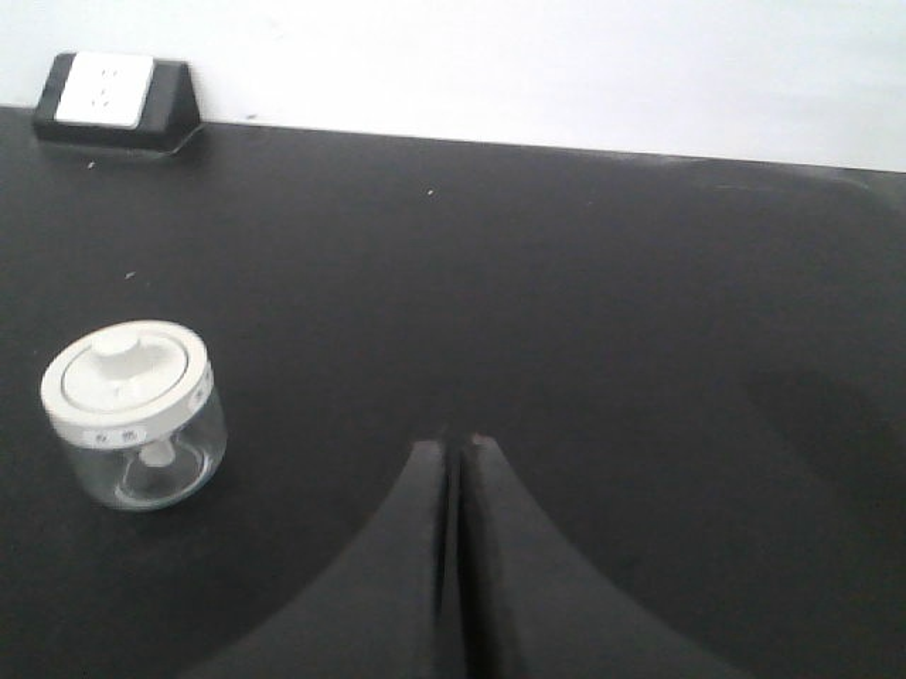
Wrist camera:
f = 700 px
Q1. I'm wondering whether the wall socket at <105, 91> is less wide than 6 cm. Return a boolean.
A1. false

